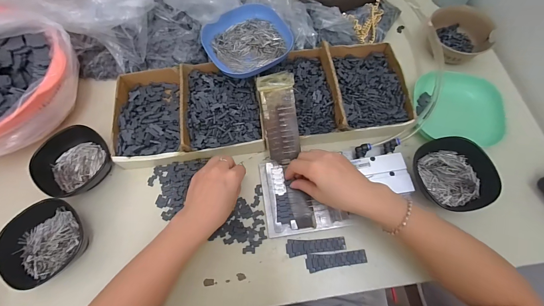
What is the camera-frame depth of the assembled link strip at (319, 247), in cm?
39.9
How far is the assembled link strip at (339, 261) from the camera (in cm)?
38.9
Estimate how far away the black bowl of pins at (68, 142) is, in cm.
43.9
